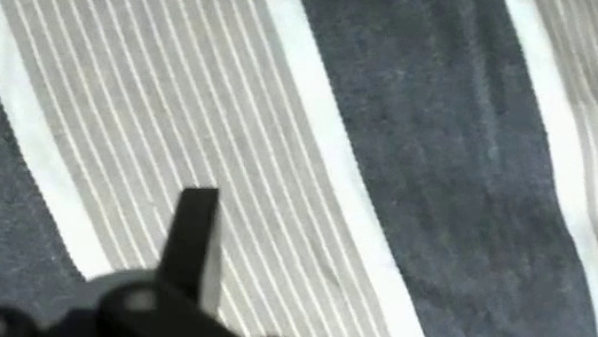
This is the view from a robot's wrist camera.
Q1. What's the depth to the spot at pixel (401, 323)? Answer in a sentence.
A1. As far as I can tell, the spot at pixel (401, 323) is 303 millimeters from the camera.

Q2. What is the direct line distance between the spot at pixel (539, 172) and the spot at pixel (73, 55)? Answer in a sentence.
A2. The distance from the spot at pixel (539, 172) to the spot at pixel (73, 55) is 167 millimeters.

Q3. At what distance from the camera does the spot at pixel (556, 147) appear? Answer in a sentence.
A3. Relative to the camera, the spot at pixel (556, 147) sits at a depth of 300 millimeters.

Q4. How far is the spot at pixel (73, 55) from me, looking through this camera? Answer in a sentence.
A4. The estimated depth of the spot at pixel (73, 55) from the camera is 260 millimeters.

